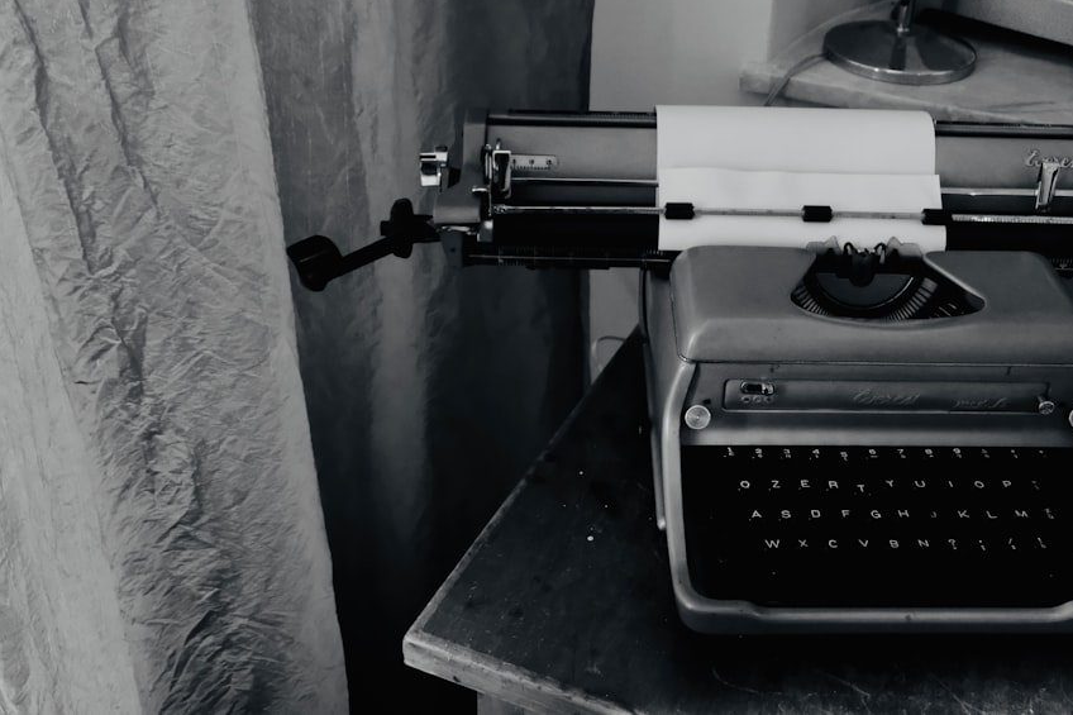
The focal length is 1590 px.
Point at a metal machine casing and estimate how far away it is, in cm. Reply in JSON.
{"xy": [795, 343], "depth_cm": 110.8}
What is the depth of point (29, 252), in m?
1.01
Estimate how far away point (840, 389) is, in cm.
113.0
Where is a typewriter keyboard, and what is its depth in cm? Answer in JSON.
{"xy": [891, 525], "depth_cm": 109.6}
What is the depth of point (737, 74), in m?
1.61
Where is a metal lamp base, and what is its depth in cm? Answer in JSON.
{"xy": [899, 53], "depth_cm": 158.7}
